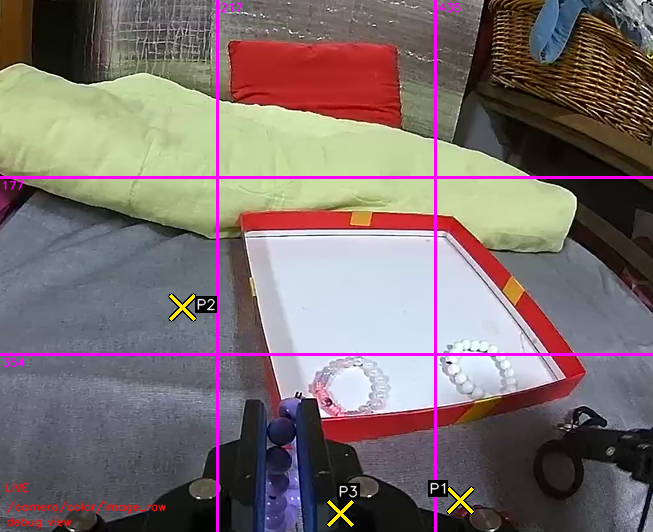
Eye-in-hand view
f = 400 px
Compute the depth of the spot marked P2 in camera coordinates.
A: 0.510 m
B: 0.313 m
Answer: B
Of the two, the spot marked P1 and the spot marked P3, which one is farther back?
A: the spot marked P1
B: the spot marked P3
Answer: A
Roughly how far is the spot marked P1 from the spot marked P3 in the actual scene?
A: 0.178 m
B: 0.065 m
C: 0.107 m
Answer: A
